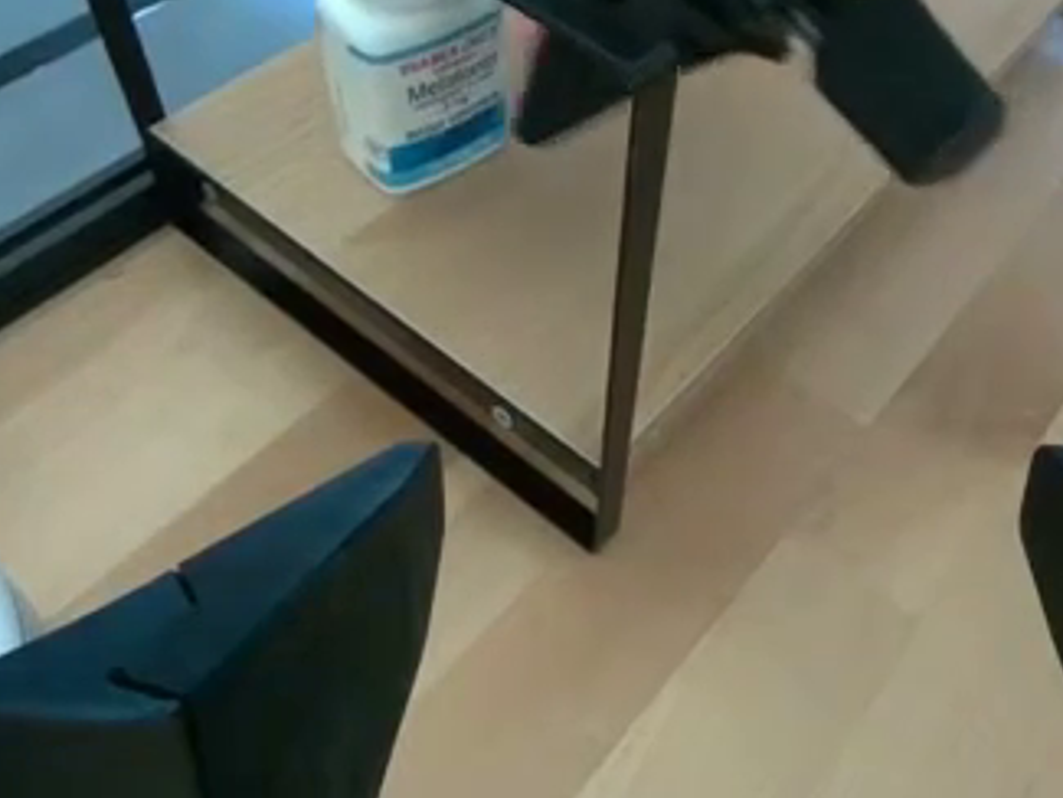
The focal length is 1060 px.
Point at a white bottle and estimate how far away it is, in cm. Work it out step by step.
Position in the image: (413, 31)
Edge pixels: (325, 56), (501, 39)
Size in the image = sqrt((501 - 325)^2 + (56 - 39)^2) = 177 px
Actual size ≈ 5.5 cm
Depth = focal length * actual size / size in the image = 1060 * 5.5 / 177 = 32.9 cm
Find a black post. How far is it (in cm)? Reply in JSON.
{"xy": [652, 99], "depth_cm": 18.4}
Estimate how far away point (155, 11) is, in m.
1.740
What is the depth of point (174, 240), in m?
0.377
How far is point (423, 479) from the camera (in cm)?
10.1
